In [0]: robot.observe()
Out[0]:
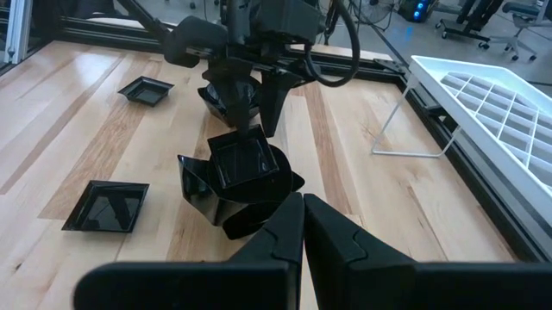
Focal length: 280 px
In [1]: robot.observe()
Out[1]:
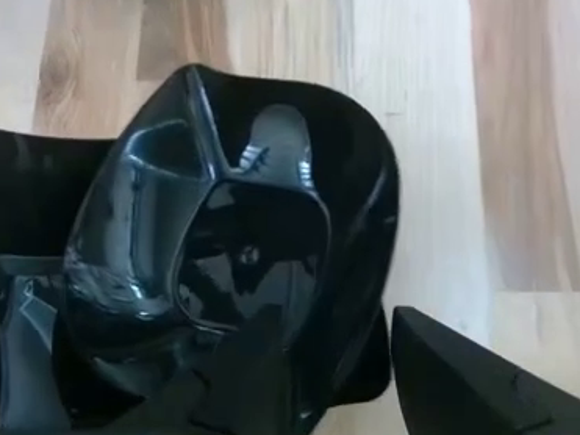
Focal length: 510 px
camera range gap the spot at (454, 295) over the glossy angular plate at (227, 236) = 35mm
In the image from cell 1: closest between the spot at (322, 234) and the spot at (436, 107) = the spot at (322, 234)
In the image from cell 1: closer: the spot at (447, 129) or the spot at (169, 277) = the spot at (169, 277)
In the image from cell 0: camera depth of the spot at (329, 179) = 385mm
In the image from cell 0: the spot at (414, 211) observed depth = 365mm
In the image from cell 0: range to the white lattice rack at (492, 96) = 315mm
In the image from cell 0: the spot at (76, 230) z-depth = 268mm
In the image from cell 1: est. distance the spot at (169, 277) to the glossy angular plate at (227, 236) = 18mm
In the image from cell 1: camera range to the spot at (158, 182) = 139mm
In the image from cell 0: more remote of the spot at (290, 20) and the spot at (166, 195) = the spot at (166, 195)
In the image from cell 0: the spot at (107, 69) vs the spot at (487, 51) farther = the spot at (487, 51)
